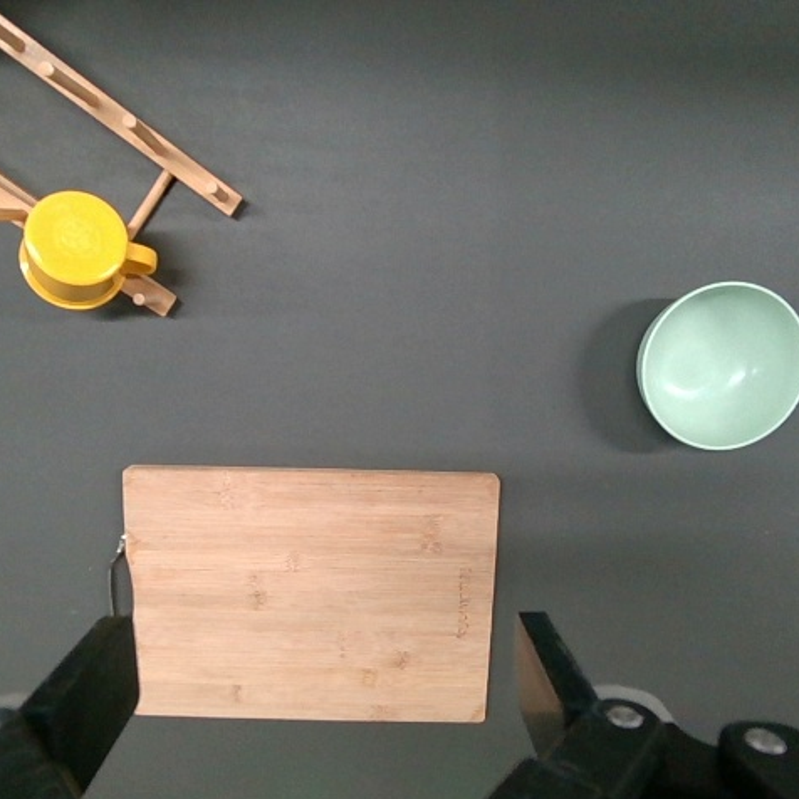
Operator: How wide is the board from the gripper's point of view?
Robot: roughly 0.325m
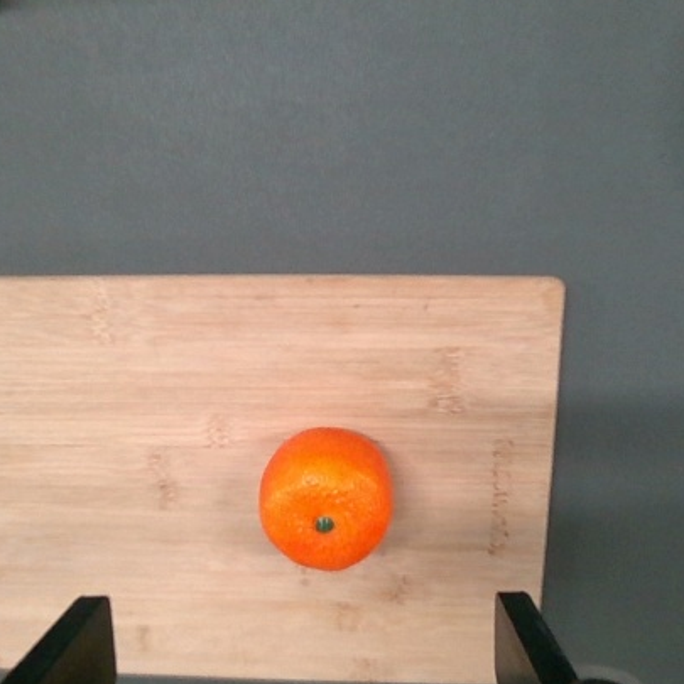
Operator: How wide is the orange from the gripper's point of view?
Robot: roughly 0.064m
